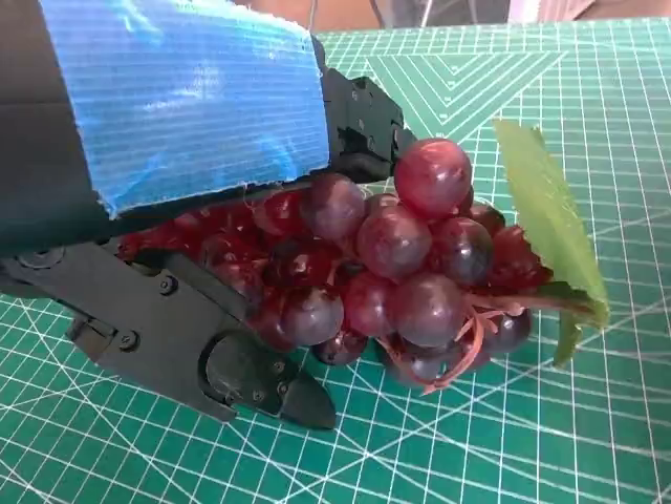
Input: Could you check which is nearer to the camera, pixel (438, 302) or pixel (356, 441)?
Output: pixel (438, 302)
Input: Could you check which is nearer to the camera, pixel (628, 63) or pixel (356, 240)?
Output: pixel (356, 240)
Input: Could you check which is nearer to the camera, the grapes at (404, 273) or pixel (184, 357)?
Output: pixel (184, 357)
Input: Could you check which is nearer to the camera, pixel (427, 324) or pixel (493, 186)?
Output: pixel (427, 324)
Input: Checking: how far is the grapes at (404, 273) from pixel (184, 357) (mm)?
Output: 55
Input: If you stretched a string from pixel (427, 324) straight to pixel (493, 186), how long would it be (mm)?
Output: 106
